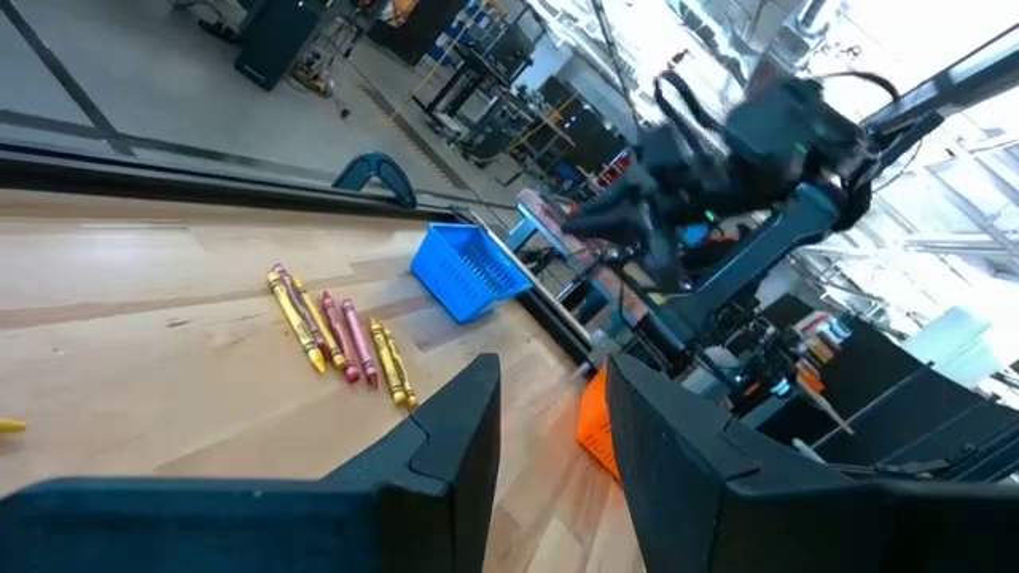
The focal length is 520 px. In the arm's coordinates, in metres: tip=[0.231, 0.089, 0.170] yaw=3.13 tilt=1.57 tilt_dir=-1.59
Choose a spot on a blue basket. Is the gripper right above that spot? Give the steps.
Blue basket: at (462, 265)
Going straight down, the gripper lands: below the picture
Error right in the picture ≈ 0.022 m
Error up in the picture ≈ 0.427 m
Picture right, in the arm's axes = (cos(yaw), sin(yaw)) = (cos(3.13), sin(3.13)) = (-1.000, 0.012)
Picture up, in the arm's axes = (-sin(yaw), cos(yaw)) = (-0.012, -1.000)
Move = error right * picture right + error up * picture up = 0.022 * (-1.000, 0.012) + 0.427 * (-0.012, -1.000) = (-0.027, -0.427) m
Goal = tip + move = (0.231, 0.089) + (-0.027, -0.427) = (0.204, -0.338) m
Length of the move = sqrt((-0.027)^2 + (-0.427)^2) = 0.428 m
Lined up (within 0.02 m)? 0.428 >= 0.02, so no
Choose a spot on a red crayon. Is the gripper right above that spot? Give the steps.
Red crayon: at (338, 328)
Going straight down, the gripper lands: below the picture
Error right in the picture ≈ -0.038 m
Error up in the picture ≈ 0.261 m
Picture right, in the arm's axes = (cos(yaw), sin(yaw)) = (cos(3.13), sin(3.13)) = (-1.000, 0.012)
Picture up, in the arm's axes = (-sin(yaw), cos(yaw)) = (-0.012, -1.000)
Move = error right * picture right + error up * picture up = -0.038 * (-1.000, 0.012) + 0.261 * (-0.012, -1.000) = (0.035, -0.261) m
Goal = tip + move = (0.231, 0.089) + (0.035, -0.261) = (0.266, -0.172) m
Length of the move = sqrt(0.035^2 + (-0.261)^2) = 0.263 m
Lined up (within 0.02 m)? 0.263 >= 0.02, so no
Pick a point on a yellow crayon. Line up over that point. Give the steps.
Yellow crayon: at (277, 285)
Going straight down, the gripper lands: below the picture
Error right in the picture ≈ -0.091 m
Error up in the picture ≈ 0.258 m
Picture right, in the arm's axes = (cos(yaw), sin(yaw)) = (cos(3.13), sin(3.13)) = (-1.000, 0.012)
Picture up, in the arm's axes = (-sin(yaw), cos(yaw)) = (-0.012, -1.000)
Move = error right * picture right + error up * picture up = -0.091 * (-1.000, 0.012) + 0.258 * (-0.012, -1.000) = (0.088, -0.259) m
Goal = tip + move = (0.231, 0.089) + (0.088, -0.259) = (0.319, -0.170) m
Length of the move = sqrt(0.088^2 + (-0.259)^2) = 0.274 m
Lined up before the move (within 0.02 m)? 0.274 >= 0.02, so no
